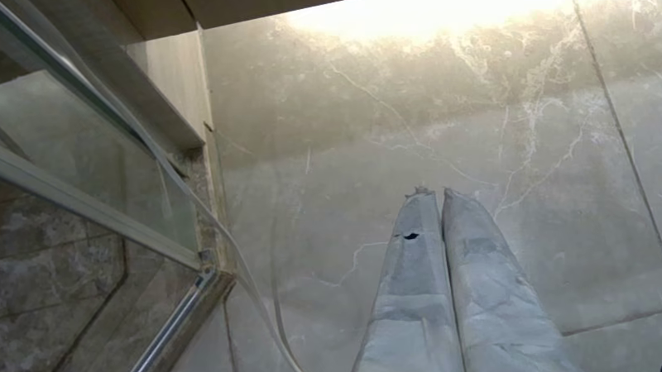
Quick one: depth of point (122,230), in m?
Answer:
~0.497 m
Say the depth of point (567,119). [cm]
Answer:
~73.9 cm
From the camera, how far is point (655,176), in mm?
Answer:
~695 mm
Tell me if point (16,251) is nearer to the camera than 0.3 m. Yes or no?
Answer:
no
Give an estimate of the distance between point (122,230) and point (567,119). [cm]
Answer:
~58.7 cm
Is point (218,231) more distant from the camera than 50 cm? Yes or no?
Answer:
yes
